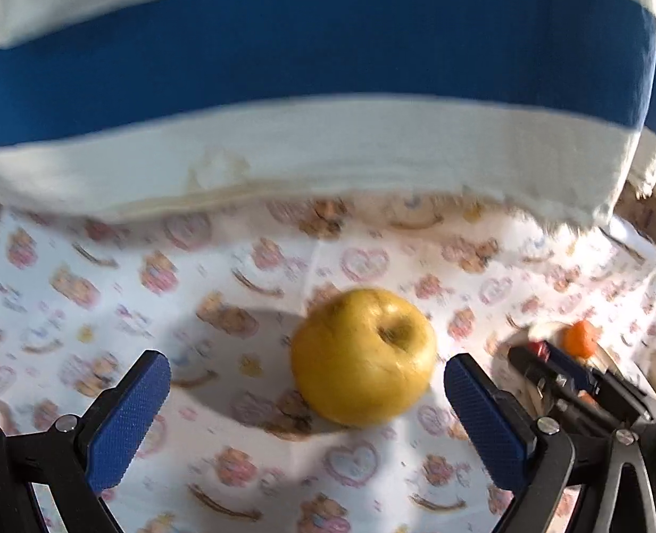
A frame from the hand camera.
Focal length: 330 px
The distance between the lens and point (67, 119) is 10.2 centimetres.
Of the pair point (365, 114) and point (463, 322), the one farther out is point (463, 322).
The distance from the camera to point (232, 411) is 18.3 centimetres.
